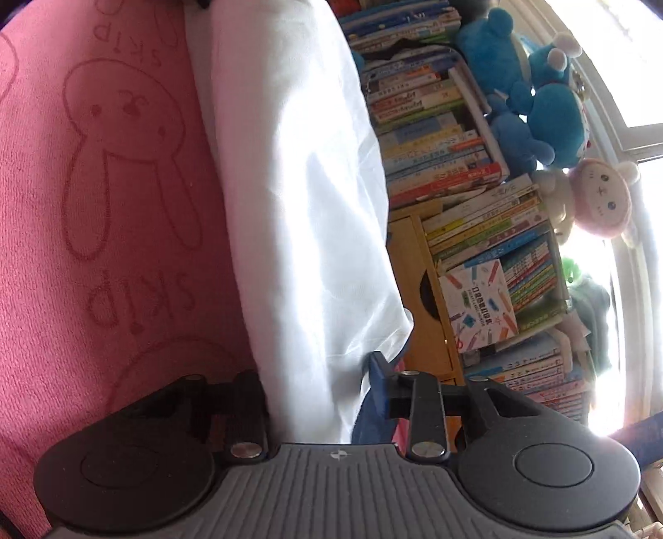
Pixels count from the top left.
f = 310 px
<question>Please estimate how far the yellow wooden cabinet near (x=423, y=311) lies from the spot at pixel (x=467, y=264). Tell me briefly.</question>
<answer>Around 11.9 centimeters.</answer>
<question>Is the pink blanket near (x=104, y=207) out past 6 centimeters from the camera?</question>
<answer>yes</answer>
<question>What's the depth of the spot at pixel (x=373, y=18) in this frame? Tell me briefly.</question>
<answer>Estimated at 37.2 centimeters.</answer>
<question>Find the distance between the packed bookshelf near (x=456, y=145) and the camera. Answer in a sentence.</question>
<answer>I'd say 41.4 centimeters.</answer>
<question>Estimate how far from the lens the yellow wooden cabinet near (x=423, y=311) is. Tell me briefly.</question>
<answer>Looks like 41.6 centimeters.</answer>
<question>How far is the pink blanket near (x=104, y=207) away from the packed bookshelf near (x=456, y=145)? Tell me briefly.</question>
<answer>Straight line: 45.9 centimeters.</answer>
<question>Which one is closer to the lens, the spot at pixel (x=138, y=423) or the spot at pixel (x=544, y=84), in this image? Answer in a sentence.</question>
<answer>The spot at pixel (x=138, y=423) is closest.</answer>
<question>how about the spot at pixel (x=493, y=222), is it farther than 80 centimeters from the camera</question>
<answer>no</answer>
